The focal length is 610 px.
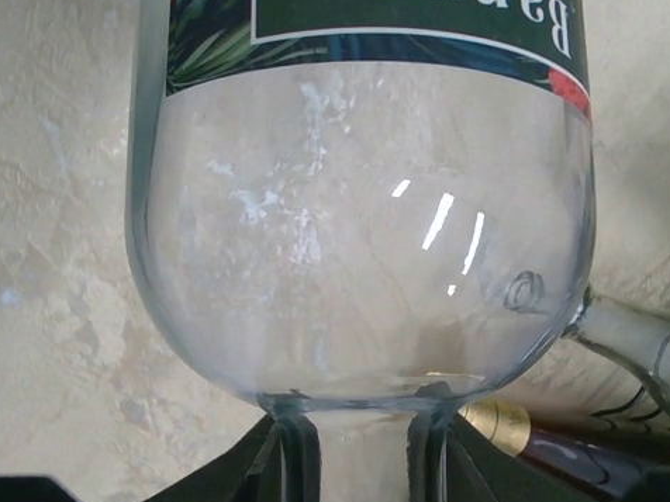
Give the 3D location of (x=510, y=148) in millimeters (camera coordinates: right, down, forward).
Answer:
(27, -16, 91)

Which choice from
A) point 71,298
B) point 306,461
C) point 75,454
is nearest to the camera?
point 306,461

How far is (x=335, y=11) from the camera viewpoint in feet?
0.281

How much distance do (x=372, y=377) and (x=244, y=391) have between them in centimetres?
2.3

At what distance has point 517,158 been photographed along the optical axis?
9.2 cm

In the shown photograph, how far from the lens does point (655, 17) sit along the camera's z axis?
0.284 m

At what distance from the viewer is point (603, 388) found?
1.325 ft

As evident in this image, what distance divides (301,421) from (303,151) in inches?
1.91

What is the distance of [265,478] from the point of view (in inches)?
3.70

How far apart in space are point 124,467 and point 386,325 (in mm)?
305

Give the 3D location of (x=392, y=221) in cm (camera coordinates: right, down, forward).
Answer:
(0.8, -0.4, 8.9)

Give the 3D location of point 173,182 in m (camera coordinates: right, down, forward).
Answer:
(-0.024, -0.010, 0.095)

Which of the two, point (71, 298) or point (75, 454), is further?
point (75, 454)

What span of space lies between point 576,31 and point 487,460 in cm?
7.3

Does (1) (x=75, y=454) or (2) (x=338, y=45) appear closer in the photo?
(2) (x=338, y=45)

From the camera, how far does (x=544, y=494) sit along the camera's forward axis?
0.078m

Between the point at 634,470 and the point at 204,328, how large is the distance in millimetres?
354

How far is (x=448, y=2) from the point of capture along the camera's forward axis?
87mm

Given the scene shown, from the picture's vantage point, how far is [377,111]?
8.6 cm

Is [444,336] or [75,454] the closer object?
[444,336]

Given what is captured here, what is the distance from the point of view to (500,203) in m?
0.092

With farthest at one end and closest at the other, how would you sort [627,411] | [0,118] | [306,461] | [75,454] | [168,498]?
[627,411], [75,454], [0,118], [306,461], [168,498]
